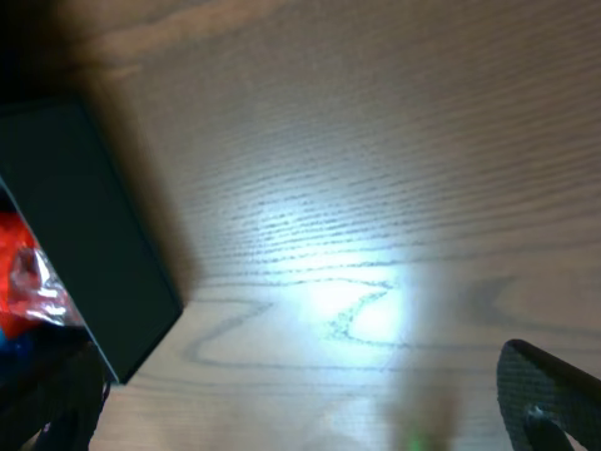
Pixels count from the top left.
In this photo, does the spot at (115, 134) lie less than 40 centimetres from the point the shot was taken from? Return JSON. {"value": true}
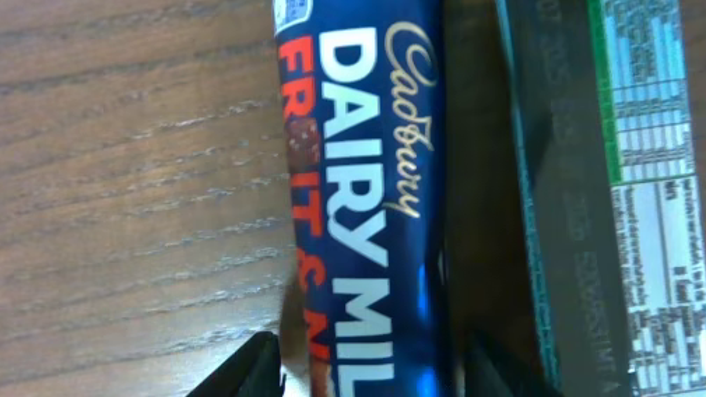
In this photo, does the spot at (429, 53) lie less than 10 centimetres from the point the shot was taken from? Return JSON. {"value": true}
